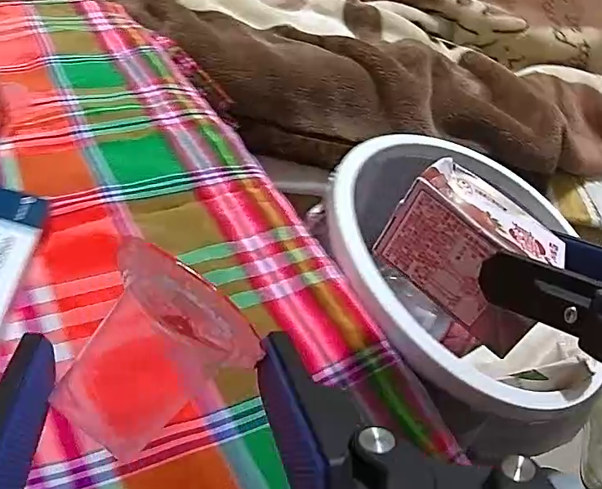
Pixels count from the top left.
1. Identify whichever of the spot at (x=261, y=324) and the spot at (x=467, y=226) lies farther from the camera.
The spot at (x=261, y=324)
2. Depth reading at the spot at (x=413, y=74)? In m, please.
0.625 m
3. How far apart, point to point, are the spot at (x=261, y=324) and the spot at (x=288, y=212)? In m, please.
0.084 m
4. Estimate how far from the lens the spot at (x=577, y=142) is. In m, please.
0.770 m
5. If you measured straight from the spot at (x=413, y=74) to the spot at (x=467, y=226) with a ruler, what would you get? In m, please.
0.505 m
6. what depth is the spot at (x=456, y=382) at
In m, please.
0.244 m
